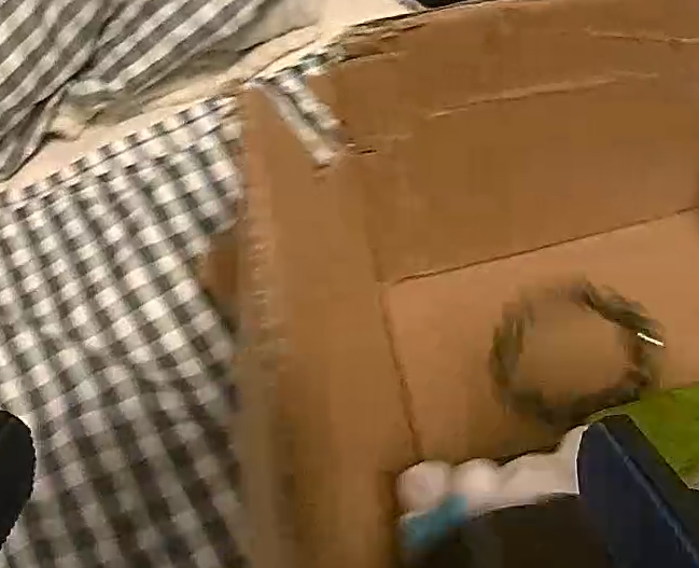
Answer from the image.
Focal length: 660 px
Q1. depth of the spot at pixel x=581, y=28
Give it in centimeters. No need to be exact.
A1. Roughly 24 cm.

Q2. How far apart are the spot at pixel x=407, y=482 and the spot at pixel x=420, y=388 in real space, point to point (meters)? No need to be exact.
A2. Roughly 0.11 m.

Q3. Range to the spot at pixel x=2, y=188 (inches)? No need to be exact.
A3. Roughly 16 in.

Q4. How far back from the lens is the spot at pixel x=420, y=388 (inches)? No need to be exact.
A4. Roughly 12 in.

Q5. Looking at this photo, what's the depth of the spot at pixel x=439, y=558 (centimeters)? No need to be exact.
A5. Roughly 17 cm.

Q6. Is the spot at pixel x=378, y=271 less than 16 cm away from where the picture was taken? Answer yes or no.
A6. No.

